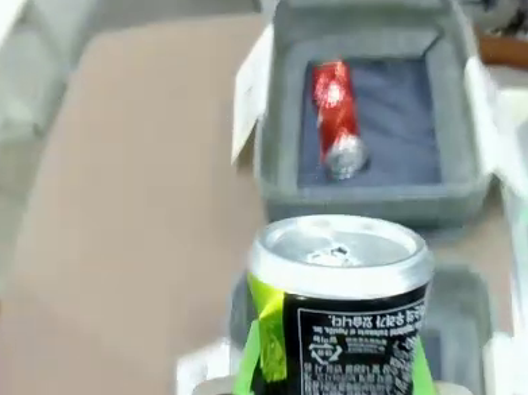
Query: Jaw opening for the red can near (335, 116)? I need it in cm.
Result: I'd say 4.5 centimeters.
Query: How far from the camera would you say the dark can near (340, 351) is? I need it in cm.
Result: It's roughly 11.3 centimeters from the lens.
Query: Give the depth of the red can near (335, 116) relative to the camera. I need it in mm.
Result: Somewhere near 525 millimeters.
